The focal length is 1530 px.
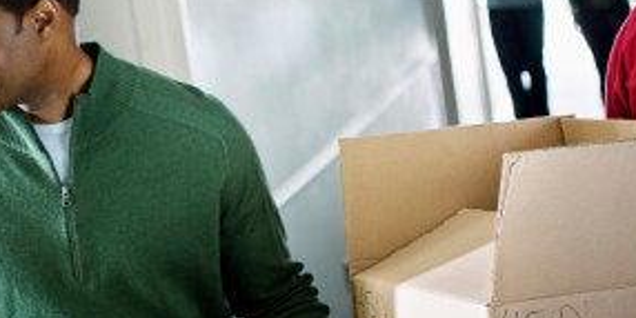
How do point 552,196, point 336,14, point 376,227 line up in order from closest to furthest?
point 552,196
point 376,227
point 336,14

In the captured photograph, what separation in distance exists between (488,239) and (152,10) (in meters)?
0.78

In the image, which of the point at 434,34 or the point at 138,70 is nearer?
the point at 138,70

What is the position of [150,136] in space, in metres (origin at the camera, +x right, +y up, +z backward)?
(-0.20, 0.03, -1.85)

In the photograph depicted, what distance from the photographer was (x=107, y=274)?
5.95 feet

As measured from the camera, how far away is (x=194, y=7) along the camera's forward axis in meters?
2.37

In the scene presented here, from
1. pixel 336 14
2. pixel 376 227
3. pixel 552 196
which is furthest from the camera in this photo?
pixel 336 14

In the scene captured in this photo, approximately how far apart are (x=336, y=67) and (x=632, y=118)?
2.24 feet

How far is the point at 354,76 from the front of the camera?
2.63m

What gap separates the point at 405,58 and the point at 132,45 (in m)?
0.56

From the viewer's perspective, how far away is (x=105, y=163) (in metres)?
1.82

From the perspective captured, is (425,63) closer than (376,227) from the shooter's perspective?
No

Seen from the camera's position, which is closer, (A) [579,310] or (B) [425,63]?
(A) [579,310]

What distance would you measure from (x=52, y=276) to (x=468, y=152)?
0.54 meters

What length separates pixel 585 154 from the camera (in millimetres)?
1571

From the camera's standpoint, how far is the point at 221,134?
189 centimetres

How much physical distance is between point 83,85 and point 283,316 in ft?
1.27

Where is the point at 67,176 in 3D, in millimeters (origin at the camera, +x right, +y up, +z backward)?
(-299, -21, -1814)

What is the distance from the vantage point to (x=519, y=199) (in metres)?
1.56

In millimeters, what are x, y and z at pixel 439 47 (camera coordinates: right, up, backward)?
(211, 194, -2691)

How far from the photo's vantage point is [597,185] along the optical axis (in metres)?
1.59

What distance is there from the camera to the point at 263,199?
1.92 metres

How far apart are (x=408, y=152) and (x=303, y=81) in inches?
27.1
